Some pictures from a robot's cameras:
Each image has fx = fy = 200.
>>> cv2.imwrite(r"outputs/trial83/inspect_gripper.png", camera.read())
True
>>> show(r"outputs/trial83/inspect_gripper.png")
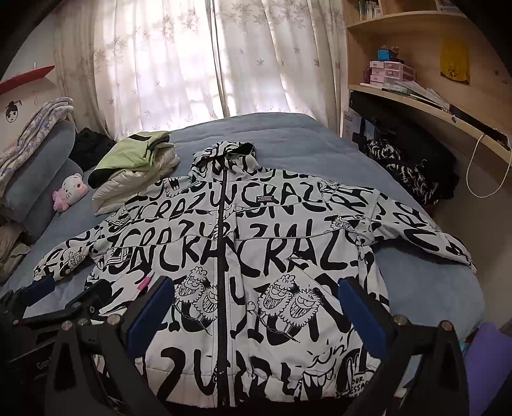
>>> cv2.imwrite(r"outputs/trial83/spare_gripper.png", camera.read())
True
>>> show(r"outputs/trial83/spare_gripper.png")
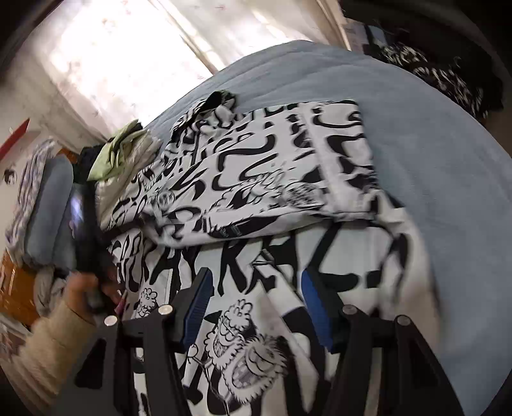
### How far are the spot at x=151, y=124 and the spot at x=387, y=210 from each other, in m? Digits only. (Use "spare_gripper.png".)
1.314

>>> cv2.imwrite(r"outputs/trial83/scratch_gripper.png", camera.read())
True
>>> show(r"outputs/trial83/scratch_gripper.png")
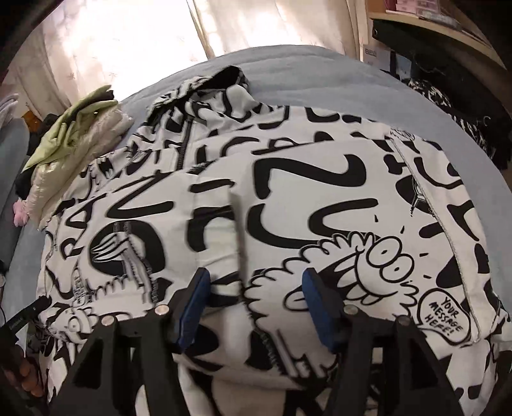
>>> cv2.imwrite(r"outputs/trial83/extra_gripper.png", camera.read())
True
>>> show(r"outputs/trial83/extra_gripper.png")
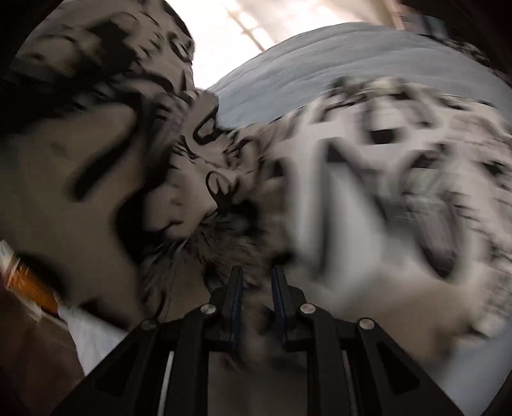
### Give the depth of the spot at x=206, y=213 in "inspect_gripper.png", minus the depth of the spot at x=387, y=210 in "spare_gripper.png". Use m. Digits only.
0.315

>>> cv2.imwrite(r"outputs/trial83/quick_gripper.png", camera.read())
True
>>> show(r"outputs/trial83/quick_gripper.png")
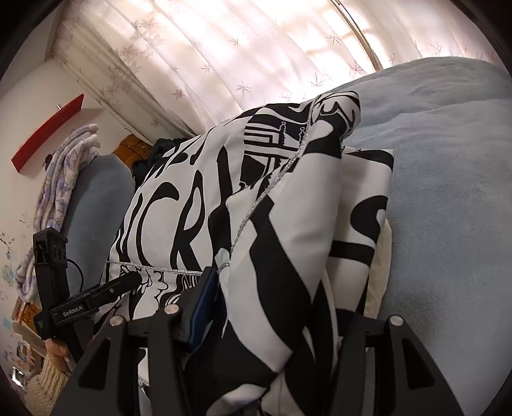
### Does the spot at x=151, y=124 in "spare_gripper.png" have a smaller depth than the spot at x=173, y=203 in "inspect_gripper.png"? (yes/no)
no

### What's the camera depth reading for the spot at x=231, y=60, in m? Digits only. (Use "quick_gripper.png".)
0.631

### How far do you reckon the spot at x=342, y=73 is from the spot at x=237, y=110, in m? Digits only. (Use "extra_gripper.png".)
0.237

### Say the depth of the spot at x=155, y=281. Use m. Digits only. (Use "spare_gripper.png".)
0.240

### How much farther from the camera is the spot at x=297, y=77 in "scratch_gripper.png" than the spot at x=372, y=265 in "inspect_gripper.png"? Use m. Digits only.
0.070

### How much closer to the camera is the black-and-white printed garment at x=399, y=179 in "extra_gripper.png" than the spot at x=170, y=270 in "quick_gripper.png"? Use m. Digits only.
0.043

